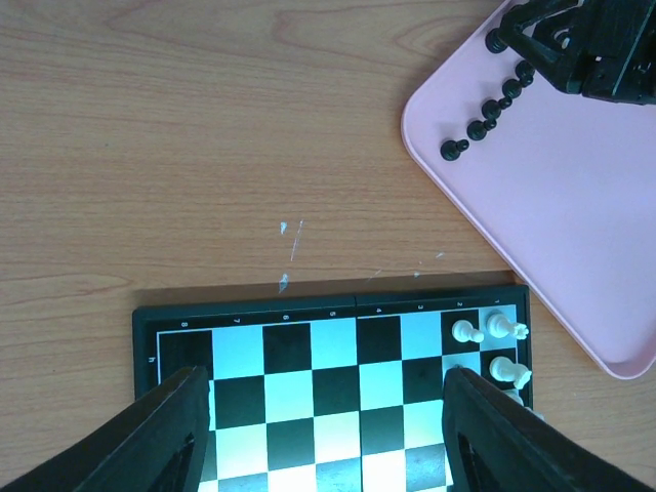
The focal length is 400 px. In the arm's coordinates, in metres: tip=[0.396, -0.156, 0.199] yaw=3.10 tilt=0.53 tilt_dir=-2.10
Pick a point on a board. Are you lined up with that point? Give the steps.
Board: at (326, 402)
Spot straight below the gripper: (258, 310)
Offset right in the picture ≈ 0.046 m
Offset up in the picture ≈ -0.063 m
Picture right, in the arm's axes = (cos(yaw), sin(yaw)) = (cos(3.10), sin(3.10)) = (-0.999, 0.042)
Picture up, in the arm's axes = (-sin(yaw), cos(yaw)) = (-0.042, -0.999)
Move = offset right × picture right + offset up × picture up = 0.046 × (-0.999, 0.042) + (-0.063) × (-0.042, -0.999) = (-0.043, 0.065) m
Goal = tip + move = (0.396, -0.156) + (-0.043, 0.065) = (0.353, -0.091) m
Distance to move = √((-0.043)² + 0.065²) = 0.078 m
Lined up (within 0.02 m)? 0.078 ≥ 0.02, so no
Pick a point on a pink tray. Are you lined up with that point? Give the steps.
Pink tray: at (557, 189)
Spot straight below the gripper: (258, 310)
Offset right in the picture ≈ 0.247 m
Offset up in the picture ≈ 0.091 m
Picture right, in the arm's axes = (cos(yaw), sin(yaw)) = (cos(3.10), sin(3.10)) = (-0.999, 0.042)
Picture up, in the arm's axes = (-sin(yaw), cos(yaw)) = (-0.042, -0.999)
Move = offset right × picture right + offset up × picture up = 0.247 × (-0.999, 0.042) + 0.091 × (-0.042, -0.999) = (-0.251, -0.081) m
Goal = tip + move = (0.396, -0.156) + (-0.251, -0.081) = (0.145, -0.237) m
Distance to move = √((-0.251)² + (-0.081)²) = 0.264 m
Lined up (within 0.02 m)? 0.264 ≥ 0.02, so no
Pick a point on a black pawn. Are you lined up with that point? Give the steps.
Black pawn: at (452, 149)
Spot straight below the gripper: (258, 310)
Offset right in the picture ≈ 0.144 m
Offset up in the picture ≈ 0.115 m
Picture right, in the arm's axes = (cos(yaw), sin(yaw)) = (cos(3.10), sin(3.10)) = (-0.999, 0.042)
Picture up, in the arm's axes = (-sin(yaw), cos(yaw)) = (-0.042, -0.999)
Move = offset right × picture right + offset up × picture up = 0.144 × (-0.999, 0.042) + 0.115 × (-0.042, -0.999) = (-0.149, -0.109) m
Goal = tip + move = (0.396, -0.156) + (-0.149, -0.109) = (0.247, -0.265) m
Distance to move = √((-0.149)² + (-0.109)²) = 0.185 m
Lined up (within 0.02 m)? 0.185 ≥ 0.02, so no
